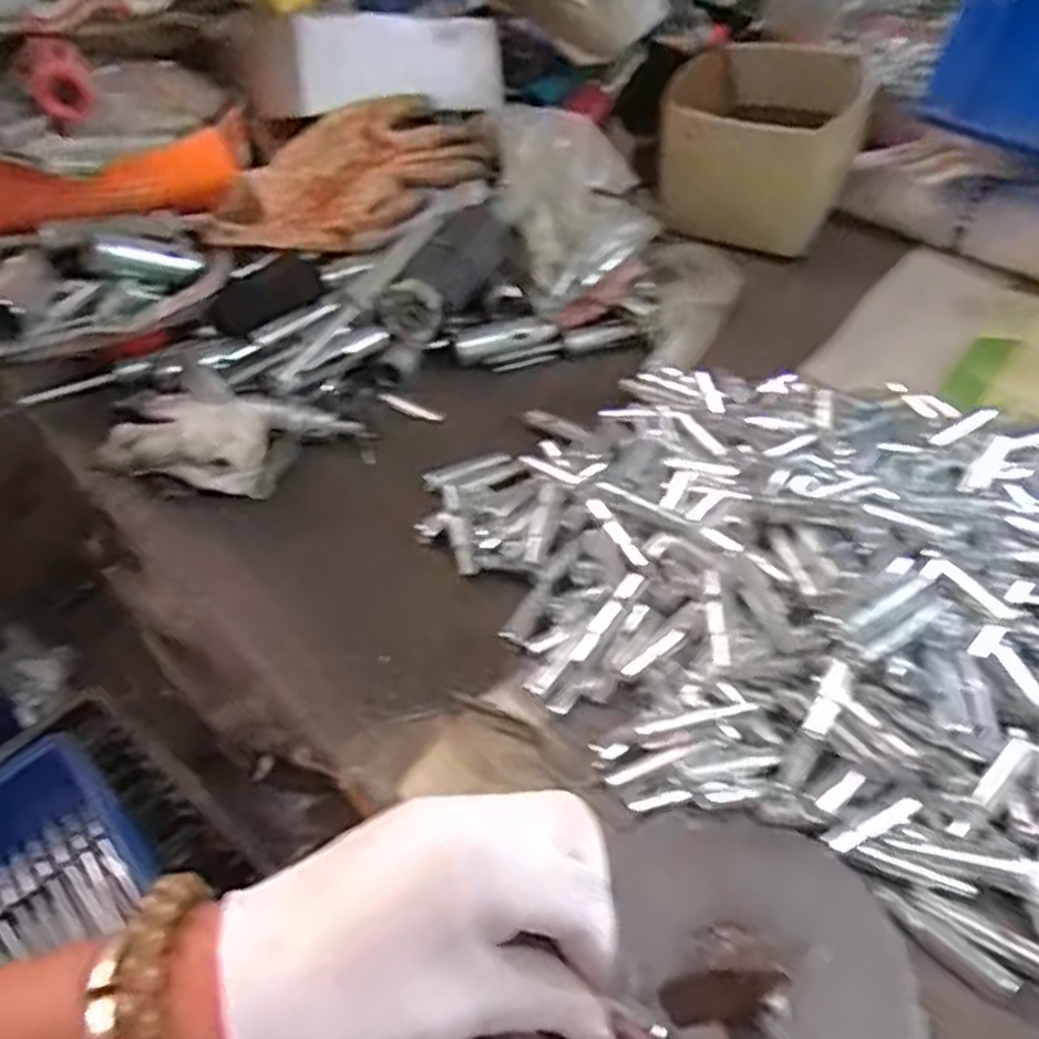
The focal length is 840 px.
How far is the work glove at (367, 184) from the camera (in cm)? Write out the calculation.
Endpoints: (202, 241), (431, 104)
True size: about 18.5 cm
Size in the image = sqrt((431 - 202)^2 + (241 - 104)^2) = 267 px
Depth = focal length * true size / size in the image = 840 * 18.5 / 267 = 58.2 cm
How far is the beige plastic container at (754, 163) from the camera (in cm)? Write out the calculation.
Endpoints: (659, 138), (864, 138)
True size: about 17.2 cm
Size in the image = 864 - 659 = 205 px
Depth = focal length * true size / size in the image = 840 * 17.2 / 205 = 70.5 cm
